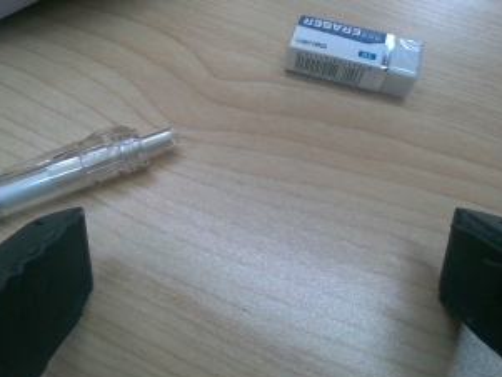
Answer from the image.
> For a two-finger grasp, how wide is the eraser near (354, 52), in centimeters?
2.0
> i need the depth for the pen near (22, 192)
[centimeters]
10.1
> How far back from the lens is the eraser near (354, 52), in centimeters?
12.1
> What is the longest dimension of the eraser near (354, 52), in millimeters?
43
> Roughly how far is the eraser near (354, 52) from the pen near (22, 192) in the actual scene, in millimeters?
112
